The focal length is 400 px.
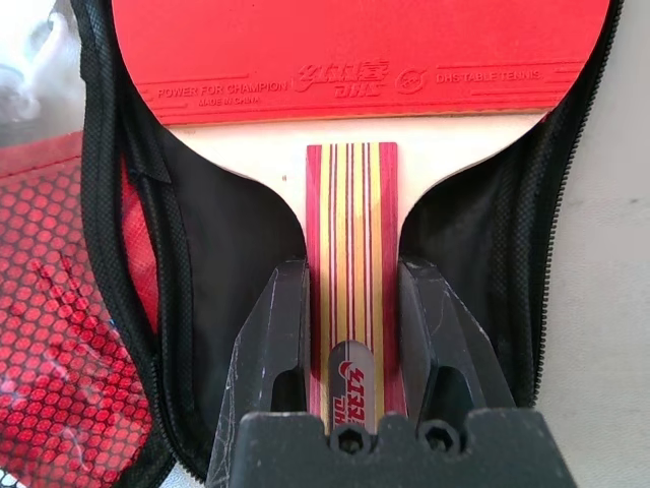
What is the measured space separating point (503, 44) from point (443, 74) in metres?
0.015

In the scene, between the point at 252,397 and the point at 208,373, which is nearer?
the point at 252,397

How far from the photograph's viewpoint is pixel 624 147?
0.110 m

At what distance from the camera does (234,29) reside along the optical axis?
0.335 feet

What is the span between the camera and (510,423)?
60 millimetres

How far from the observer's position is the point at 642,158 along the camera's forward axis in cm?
10.9

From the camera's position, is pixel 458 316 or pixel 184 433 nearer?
pixel 458 316

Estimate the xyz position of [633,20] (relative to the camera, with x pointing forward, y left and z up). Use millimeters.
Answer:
(109, -86, 61)

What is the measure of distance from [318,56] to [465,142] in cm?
4.3

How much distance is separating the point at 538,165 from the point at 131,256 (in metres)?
0.126

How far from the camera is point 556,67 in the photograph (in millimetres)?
95

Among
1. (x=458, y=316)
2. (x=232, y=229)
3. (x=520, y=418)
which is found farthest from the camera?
(x=232, y=229)

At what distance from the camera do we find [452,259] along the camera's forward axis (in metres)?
0.116

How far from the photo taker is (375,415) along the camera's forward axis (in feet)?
0.341

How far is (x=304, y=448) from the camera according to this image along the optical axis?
0.186 feet

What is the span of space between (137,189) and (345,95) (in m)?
0.074

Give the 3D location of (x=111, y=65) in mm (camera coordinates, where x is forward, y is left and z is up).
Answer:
(124, 65, 56)

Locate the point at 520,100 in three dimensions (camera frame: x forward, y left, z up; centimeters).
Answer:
(9.7, -4.9, 3.5)

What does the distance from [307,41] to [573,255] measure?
0.305 feet

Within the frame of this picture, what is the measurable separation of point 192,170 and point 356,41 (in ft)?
0.212

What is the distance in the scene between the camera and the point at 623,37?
0.359 feet

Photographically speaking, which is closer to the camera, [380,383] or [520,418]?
[520,418]

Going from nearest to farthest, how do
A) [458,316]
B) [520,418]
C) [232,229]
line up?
[520,418]
[458,316]
[232,229]
